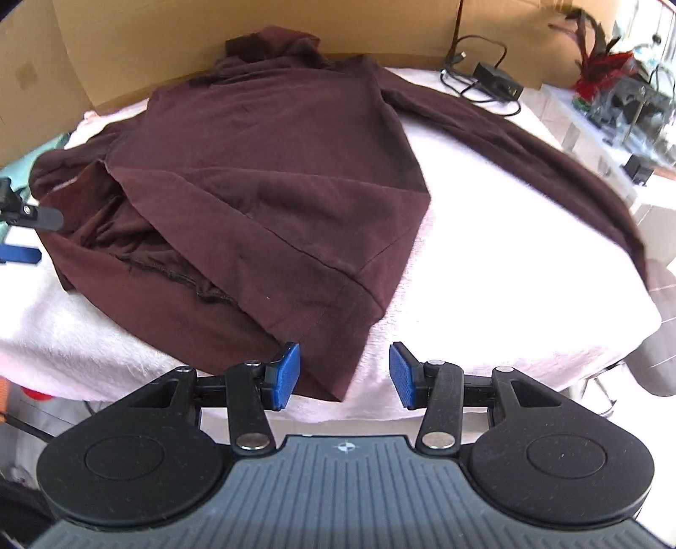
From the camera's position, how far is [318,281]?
0.200 metres

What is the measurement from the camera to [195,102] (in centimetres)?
35.9

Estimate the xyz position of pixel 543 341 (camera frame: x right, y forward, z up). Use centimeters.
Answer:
(13.8, 18.6, -4.2)

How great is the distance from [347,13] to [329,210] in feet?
1.121

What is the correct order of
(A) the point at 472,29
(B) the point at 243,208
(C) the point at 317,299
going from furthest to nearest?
(A) the point at 472,29 > (B) the point at 243,208 > (C) the point at 317,299

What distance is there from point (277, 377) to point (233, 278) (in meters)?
0.121

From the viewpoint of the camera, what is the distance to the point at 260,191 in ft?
0.828

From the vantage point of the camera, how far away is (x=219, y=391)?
8.8 centimetres

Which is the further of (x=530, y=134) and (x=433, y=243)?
(x=530, y=134)

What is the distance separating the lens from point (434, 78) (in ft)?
1.276

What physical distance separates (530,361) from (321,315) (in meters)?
0.143

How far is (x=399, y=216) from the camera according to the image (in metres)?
0.233

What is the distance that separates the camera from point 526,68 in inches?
15.10

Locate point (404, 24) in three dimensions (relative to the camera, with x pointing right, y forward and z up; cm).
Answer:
(8.6, 34.5, 38.0)

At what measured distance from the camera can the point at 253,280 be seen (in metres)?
0.204

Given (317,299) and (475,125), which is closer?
(317,299)

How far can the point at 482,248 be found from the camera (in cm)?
22.5

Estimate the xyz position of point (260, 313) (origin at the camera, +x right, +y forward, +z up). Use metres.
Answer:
(-0.053, 0.191, -0.020)

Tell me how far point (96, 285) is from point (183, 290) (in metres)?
0.093

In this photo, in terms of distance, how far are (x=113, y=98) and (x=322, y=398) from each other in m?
0.632

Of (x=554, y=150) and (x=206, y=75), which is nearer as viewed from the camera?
(x=554, y=150)

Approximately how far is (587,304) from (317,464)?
0.815 feet

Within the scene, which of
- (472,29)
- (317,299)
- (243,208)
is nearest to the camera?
(317,299)
